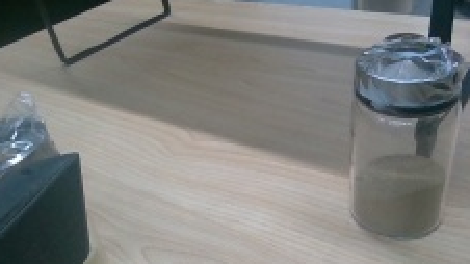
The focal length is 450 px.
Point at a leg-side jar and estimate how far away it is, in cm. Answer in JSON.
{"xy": [408, 140], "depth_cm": 25.9}
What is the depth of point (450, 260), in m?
0.288
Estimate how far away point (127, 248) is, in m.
0.341
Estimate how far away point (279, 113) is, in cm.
47.8
